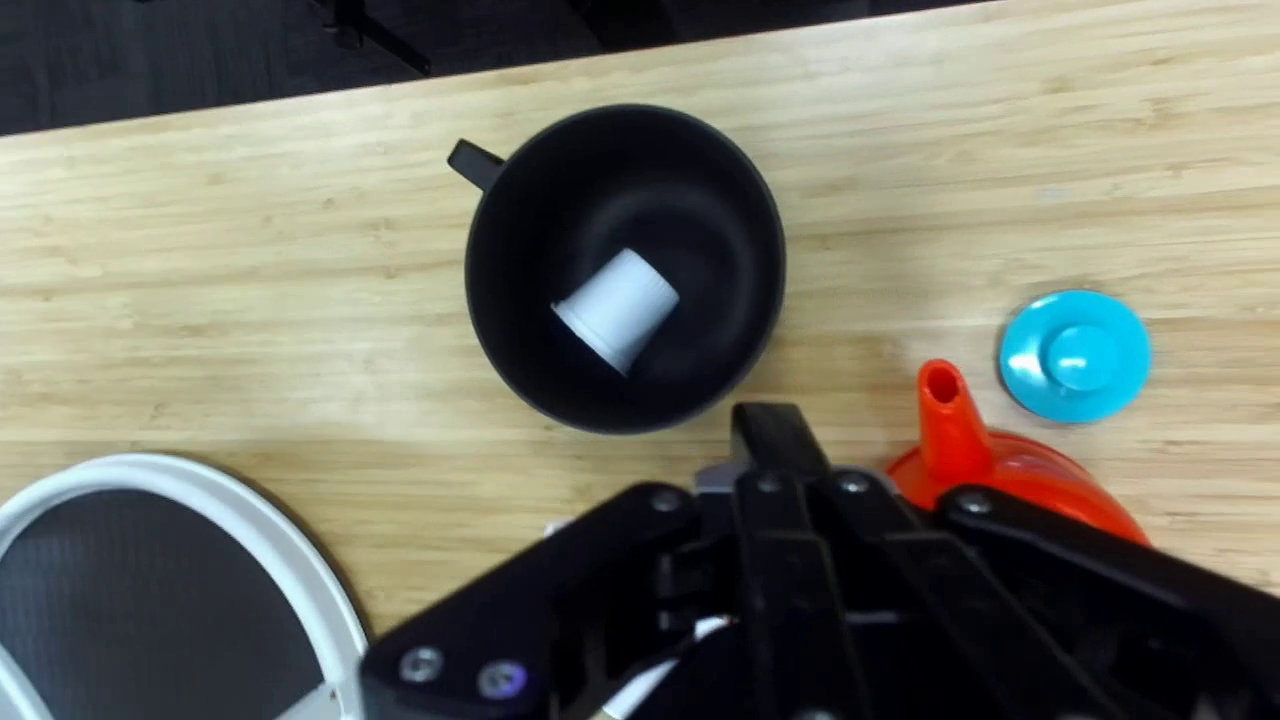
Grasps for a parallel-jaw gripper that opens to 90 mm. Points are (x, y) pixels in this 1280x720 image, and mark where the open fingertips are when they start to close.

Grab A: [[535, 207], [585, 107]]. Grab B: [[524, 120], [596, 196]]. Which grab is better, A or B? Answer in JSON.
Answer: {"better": "B", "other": "finger_hits_object"}

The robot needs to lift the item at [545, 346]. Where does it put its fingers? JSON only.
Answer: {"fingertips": [[640, 360], [701, 463]]}

